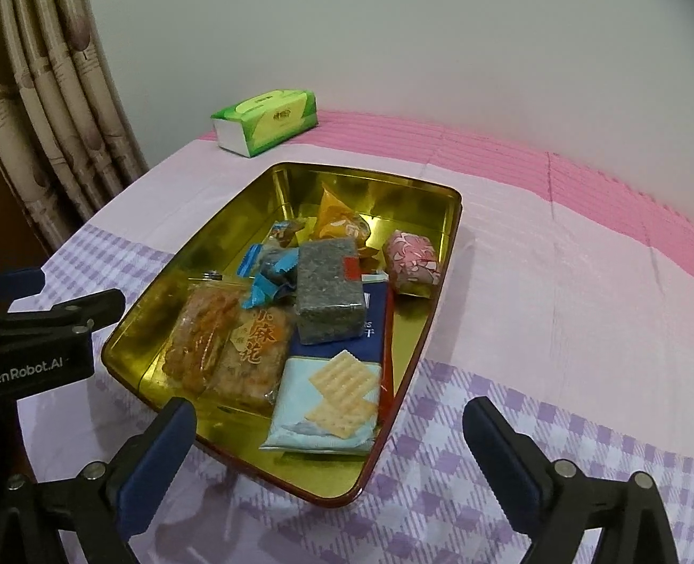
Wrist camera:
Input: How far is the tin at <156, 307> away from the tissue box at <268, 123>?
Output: 12.5 in
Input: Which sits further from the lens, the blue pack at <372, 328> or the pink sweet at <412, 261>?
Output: The pink sweet
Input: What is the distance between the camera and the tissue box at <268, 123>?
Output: 16.1 in
